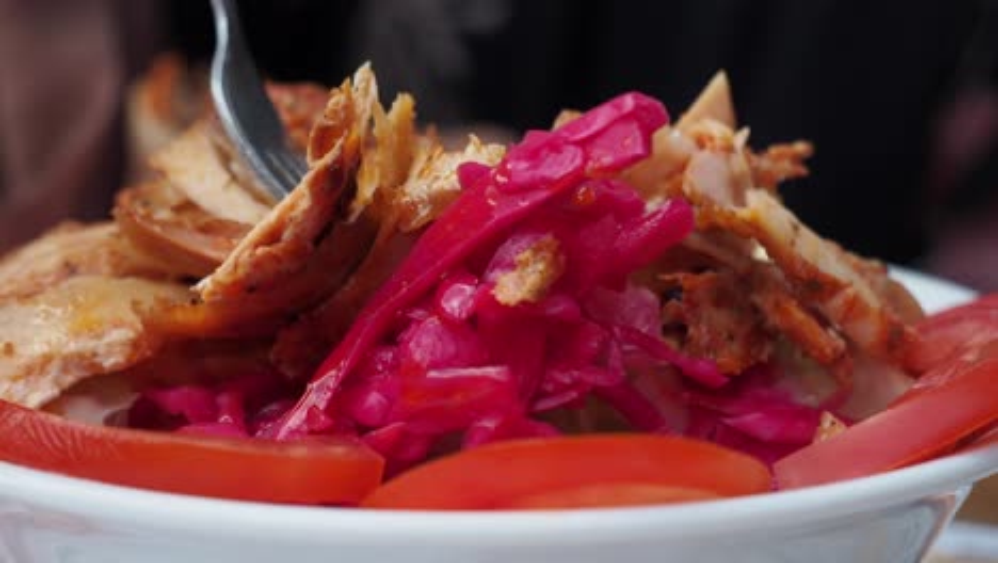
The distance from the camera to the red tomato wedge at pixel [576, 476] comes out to 28.7cm.
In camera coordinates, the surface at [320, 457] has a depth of 29.9cm.
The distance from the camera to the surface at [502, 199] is 32.9cm.
